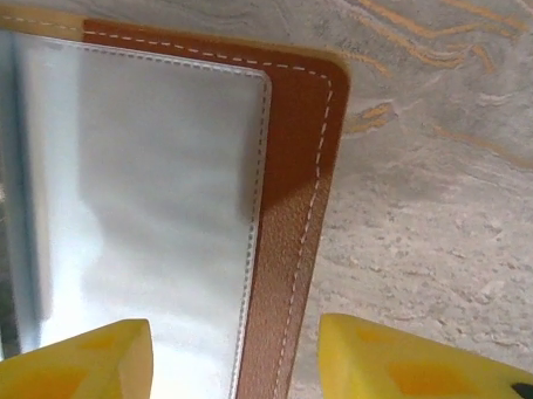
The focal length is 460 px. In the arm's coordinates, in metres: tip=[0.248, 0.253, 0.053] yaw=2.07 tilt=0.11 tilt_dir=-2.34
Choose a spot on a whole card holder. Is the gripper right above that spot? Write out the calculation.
Whole card holder: pixel (180, 193)
Spot straight below the gripper: (239, 250)
Offset right in the image: about -0.014 m
Offset up in the image: about 0.018 m
Image right, in the arm's axes = (cos(yaw), sin(yaw)) = (cos(2.07), sin(2.07)) = (-0.479, 0.878)
Image up, in the arm's axes = (-sin(yaw), cos(yaw)) = (-0.878, -0.479)
Move = offset right * image right + offset up * image up = -0.014 * (-0.479, 0.878) + 0.018 * (-0.878, -0.479) = (-0.009, -0.021) m
Goal = tip + move = (0.248, 0.253) + (-0.009, -0.021) = (0.239, 0.232) m
Distance to move = sqrt((-0.009)^2 + (-0.021)^2) = 0.023 m
Lined up (within 0.02 m)? 0.023 >= 0.02, so no
